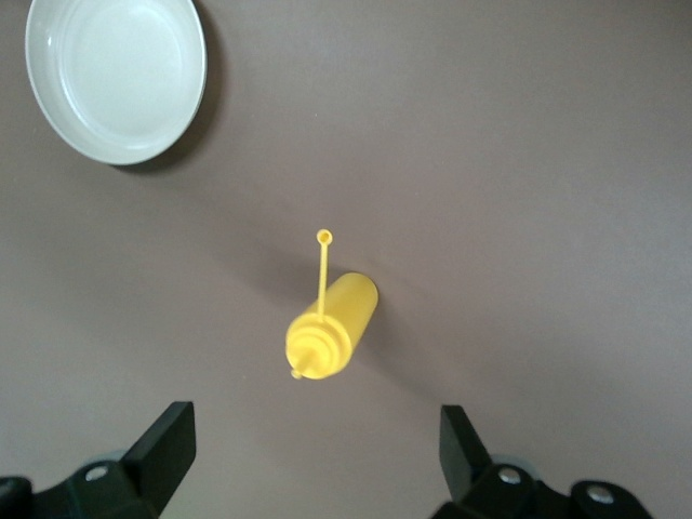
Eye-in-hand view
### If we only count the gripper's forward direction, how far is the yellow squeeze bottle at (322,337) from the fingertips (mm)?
116 millimeters

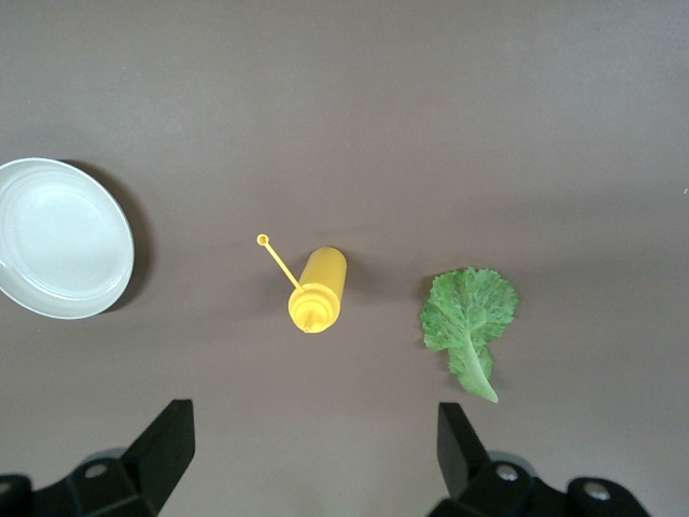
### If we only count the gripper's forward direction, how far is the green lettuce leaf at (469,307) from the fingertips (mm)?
327 millimeters

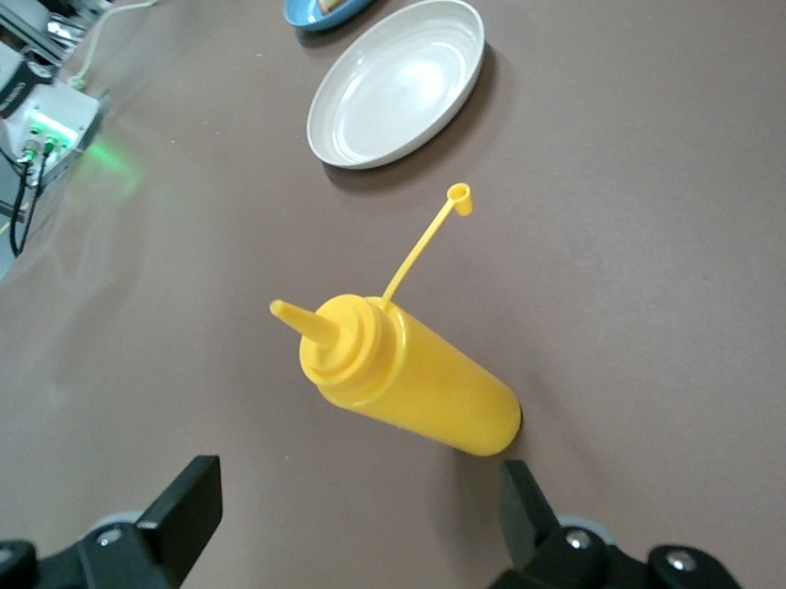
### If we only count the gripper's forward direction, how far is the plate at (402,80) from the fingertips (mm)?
340 millimeters

